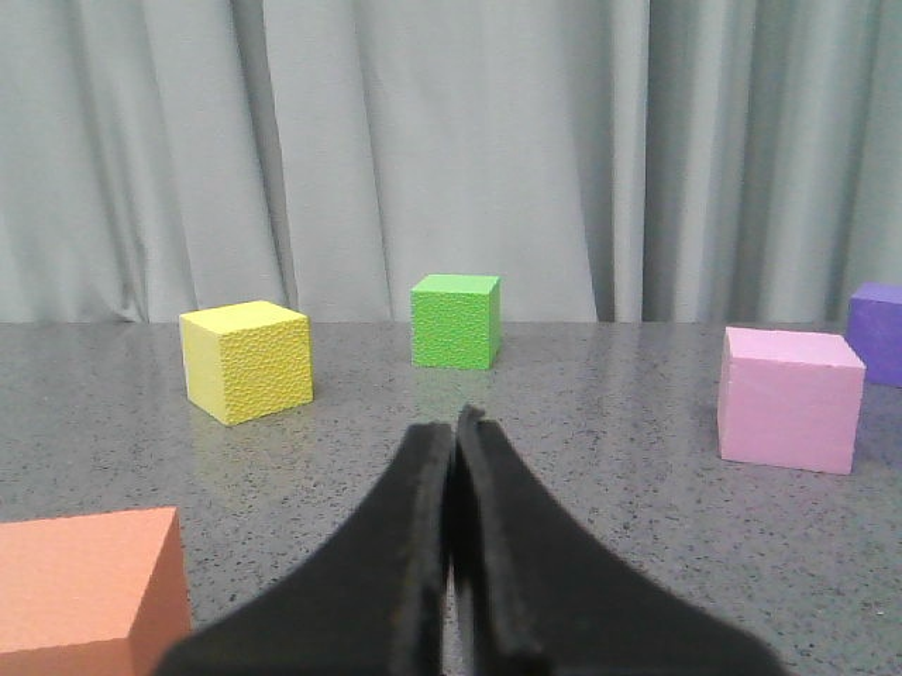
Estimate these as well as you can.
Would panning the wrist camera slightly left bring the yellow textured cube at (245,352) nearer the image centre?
yes

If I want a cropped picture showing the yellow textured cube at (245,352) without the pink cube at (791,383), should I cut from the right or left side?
right

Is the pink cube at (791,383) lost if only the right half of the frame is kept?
no

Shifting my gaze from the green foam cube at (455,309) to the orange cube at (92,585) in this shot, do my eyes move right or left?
left

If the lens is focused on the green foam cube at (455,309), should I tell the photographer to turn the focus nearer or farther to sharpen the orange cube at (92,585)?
nearer

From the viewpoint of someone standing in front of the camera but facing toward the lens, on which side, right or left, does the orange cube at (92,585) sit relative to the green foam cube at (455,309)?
right

